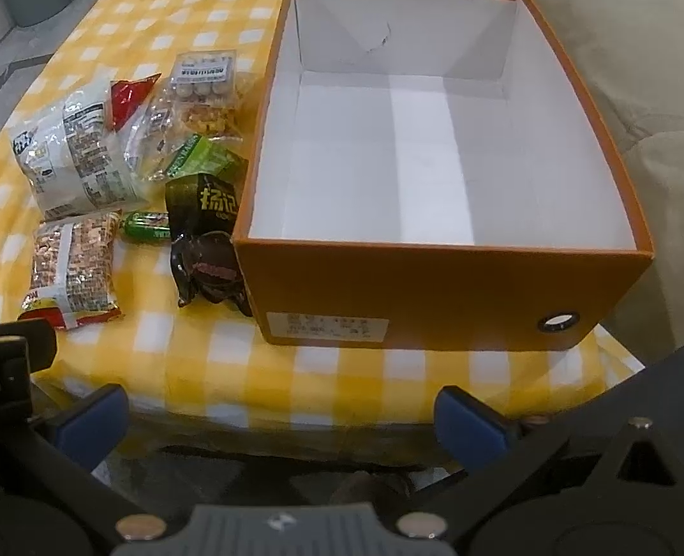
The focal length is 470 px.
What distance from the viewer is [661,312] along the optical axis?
0.431m

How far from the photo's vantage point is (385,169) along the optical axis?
38.2 centimetres

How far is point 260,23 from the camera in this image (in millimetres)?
512

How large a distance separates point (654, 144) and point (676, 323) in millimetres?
219

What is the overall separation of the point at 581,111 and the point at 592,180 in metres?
0.050

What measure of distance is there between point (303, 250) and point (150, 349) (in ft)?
0.507

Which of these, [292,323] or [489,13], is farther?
[489,13]

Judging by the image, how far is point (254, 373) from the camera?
0.296m

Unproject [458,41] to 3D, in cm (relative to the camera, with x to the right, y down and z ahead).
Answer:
(11.8, -22.5, 41.2)

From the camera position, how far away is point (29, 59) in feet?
4.077

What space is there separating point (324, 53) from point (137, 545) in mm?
454

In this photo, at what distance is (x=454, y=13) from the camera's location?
384 millimetres

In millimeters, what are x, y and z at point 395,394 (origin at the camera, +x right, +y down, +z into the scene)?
(34, 72, 291)

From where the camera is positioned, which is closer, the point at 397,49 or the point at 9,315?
the point at 9,315

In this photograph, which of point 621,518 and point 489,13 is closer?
point 621,518

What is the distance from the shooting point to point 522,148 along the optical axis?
39.5 centimetres

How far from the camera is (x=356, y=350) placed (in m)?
0.303

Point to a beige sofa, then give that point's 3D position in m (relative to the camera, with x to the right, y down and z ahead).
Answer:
(610, 37), at (0.416, -0.353, 0.569)
